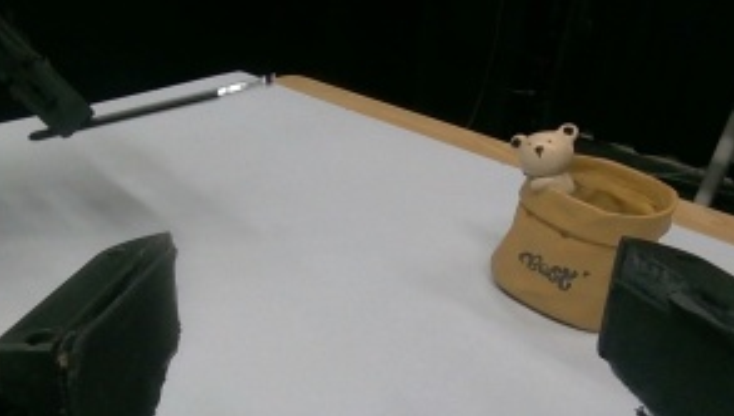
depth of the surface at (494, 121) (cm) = 169.6
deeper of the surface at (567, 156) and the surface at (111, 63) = surface at (111, 63)
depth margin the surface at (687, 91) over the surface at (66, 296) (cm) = 191.8
